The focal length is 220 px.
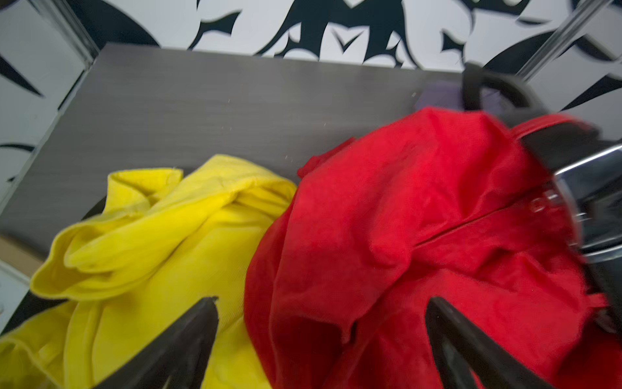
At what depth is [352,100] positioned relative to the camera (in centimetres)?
51.7

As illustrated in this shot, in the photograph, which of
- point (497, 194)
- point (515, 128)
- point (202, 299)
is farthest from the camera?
point (497, 194)

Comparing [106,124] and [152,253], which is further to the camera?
[106,124]

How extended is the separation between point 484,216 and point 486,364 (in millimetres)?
186

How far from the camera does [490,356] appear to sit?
0.204 feet

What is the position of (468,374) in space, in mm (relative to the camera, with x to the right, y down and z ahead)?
(56, 60, 78)

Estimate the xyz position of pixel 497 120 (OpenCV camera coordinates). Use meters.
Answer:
(0.158, -0.059, 0.179)

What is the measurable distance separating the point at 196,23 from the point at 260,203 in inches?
18.23

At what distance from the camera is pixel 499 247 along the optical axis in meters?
0.199

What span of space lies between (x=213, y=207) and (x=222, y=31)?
0.457 m

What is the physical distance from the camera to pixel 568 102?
22.62 inches

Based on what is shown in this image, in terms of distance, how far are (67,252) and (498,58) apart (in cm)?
97.6

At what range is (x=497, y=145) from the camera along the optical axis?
0.179 m

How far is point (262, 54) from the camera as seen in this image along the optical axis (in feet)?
1.802

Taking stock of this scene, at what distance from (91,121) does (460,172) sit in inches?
22.68

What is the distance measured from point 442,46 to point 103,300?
81.4 centimetres

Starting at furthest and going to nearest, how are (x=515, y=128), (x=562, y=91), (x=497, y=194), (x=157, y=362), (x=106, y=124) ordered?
(x=562, y=91), (x=106, y=124), (x=497, y=194), (x=515, y=128), (x=157, y=362)

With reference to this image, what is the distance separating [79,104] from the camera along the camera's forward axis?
416mm

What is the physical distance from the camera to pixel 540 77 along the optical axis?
62.9cm

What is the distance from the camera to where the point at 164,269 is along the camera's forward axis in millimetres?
224

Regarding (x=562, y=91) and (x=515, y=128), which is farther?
(x=562, y=91)

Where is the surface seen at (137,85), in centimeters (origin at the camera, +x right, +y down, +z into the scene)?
(-35.8, -21.1, 45.6)

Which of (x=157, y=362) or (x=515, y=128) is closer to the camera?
(x=157, y=362)
